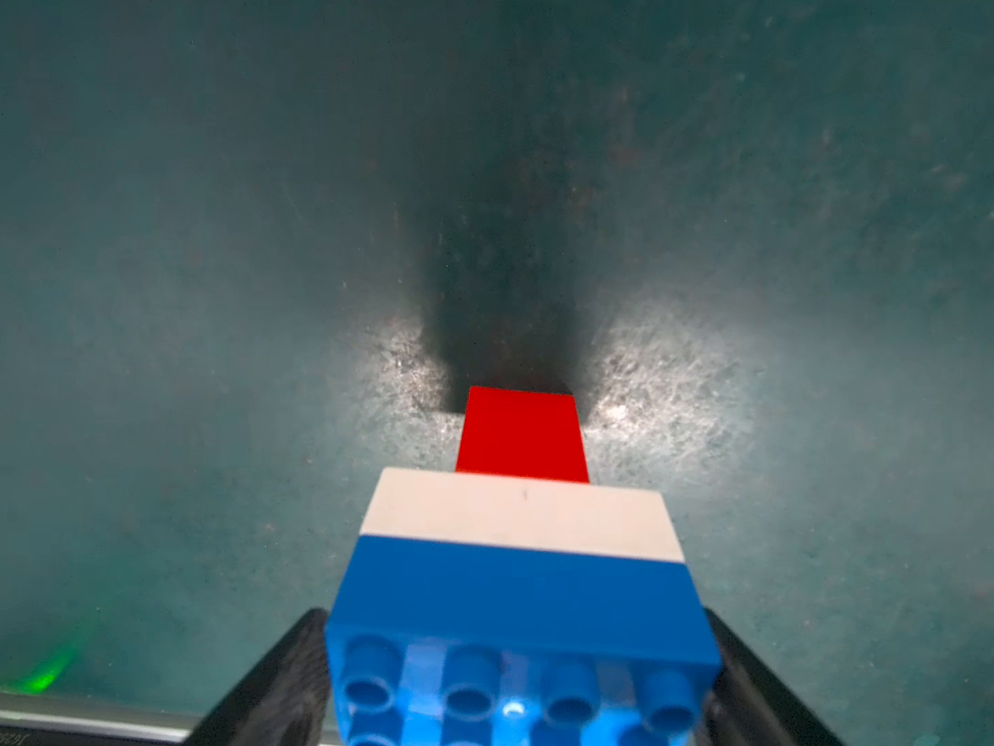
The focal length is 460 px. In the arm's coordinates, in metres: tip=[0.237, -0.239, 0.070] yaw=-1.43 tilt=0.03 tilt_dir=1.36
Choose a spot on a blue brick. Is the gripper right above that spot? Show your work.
Blue brick: at (521, 605)
Where the gripper would land: (508, 646)
Error right in the picture: about 0.002 m
Error up in the picture: about 0.024 m
Picture right, in the arm's axes = (cos(yaw), sin(yaw)) = (cos(-1.43), sin(-1.43)) = (0.140, -0.990)
Picture up, in the arm's axes = (-sin(yaw), cos(yaw)) = (0.990, 0.140)
Move = error right * picture right + error up * picture up = 0.002 * (0.140, -0.990) + 0.024 * (0.990, 0.140) = (0.024, 0.001) m
New position = tip + move = (0.237, -0.239) + (0.024, 0.001) = (0.261, -0.238) m
Distance to move = sqrt(0.024^2 + 0.001^2) = 0.024 m
Lined up (within 0.02 m)? 0.024 >= 0.02, so no
